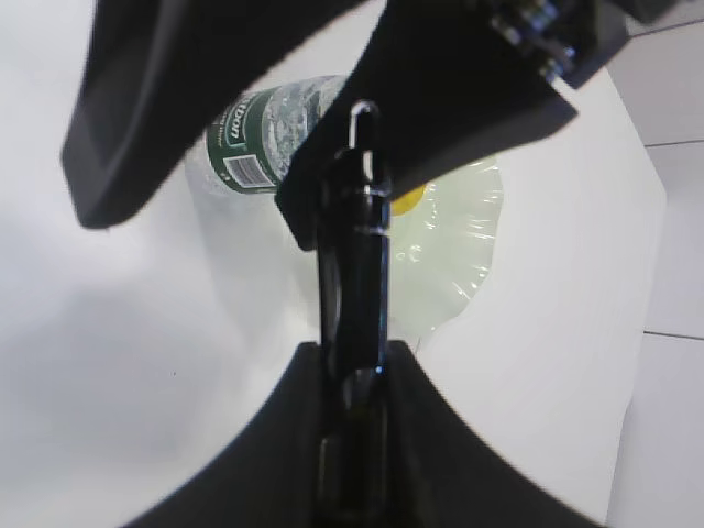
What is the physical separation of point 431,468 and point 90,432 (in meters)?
0.29

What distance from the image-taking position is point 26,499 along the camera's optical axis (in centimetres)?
27.7

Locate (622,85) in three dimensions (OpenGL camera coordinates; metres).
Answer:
(0.634, 0.374, -1.292)

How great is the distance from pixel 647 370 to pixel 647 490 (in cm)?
19.8

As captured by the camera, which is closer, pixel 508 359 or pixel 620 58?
pixel 508 359

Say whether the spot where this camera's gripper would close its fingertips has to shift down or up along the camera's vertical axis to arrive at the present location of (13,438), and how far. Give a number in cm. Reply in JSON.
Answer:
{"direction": "down", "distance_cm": 7.3}

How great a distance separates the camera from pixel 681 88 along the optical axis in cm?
118.0

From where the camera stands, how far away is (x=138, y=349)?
31.8 centimetres

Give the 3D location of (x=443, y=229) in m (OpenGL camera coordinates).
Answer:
(0.083, 0.013, -0.503)

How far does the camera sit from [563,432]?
74.1 cm

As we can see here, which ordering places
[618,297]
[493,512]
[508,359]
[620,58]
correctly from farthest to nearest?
[620,58], [618,297], [508,359], [493,512]

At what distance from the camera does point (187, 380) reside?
341 millimetres

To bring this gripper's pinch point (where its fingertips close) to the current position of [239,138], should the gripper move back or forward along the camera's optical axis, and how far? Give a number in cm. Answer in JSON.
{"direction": "forward", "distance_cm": 17.0}

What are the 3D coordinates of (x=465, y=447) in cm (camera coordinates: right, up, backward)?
(1.6, -2.9, -7.7)

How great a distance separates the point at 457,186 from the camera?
0.50 metres

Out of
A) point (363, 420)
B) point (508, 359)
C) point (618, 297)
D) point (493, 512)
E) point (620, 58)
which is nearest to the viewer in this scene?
point (493, 512)

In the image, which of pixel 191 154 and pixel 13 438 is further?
pixel 191 154

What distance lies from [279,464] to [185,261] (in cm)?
28.4

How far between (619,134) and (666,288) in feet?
1.04

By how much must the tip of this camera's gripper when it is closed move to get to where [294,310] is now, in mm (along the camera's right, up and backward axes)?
(-44, -25, -280)

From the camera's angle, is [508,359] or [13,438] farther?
[508,359]

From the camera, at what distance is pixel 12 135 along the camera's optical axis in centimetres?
27.1

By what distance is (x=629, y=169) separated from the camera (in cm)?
91.3

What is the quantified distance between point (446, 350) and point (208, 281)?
0.924 ft

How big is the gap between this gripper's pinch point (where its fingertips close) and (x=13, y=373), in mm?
231

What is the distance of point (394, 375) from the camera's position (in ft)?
0.32

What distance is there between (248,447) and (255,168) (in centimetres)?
22.9
